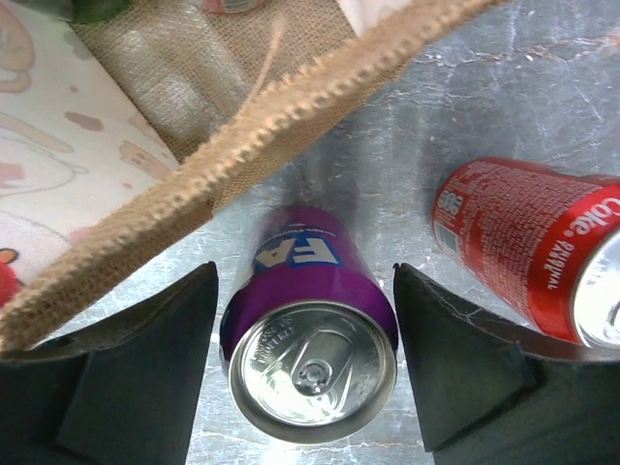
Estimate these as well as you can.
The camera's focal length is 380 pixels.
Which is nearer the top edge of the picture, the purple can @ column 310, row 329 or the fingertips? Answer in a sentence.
The fingertips are nearer the top of the picture than the purple can @ column 310, row 329.

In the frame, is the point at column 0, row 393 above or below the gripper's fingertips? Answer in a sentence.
In the frame, the point at column 0, row 393 is below the gripper's fingertips.

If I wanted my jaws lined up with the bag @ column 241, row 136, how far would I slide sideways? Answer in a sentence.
The lateral move that lines the hand up with the bag @ column 241, row 136 is 1 cm left.

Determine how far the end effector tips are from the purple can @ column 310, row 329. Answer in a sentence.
The purple can @ column 310, row 329 is located 4 cm from the end effector's fingertips.

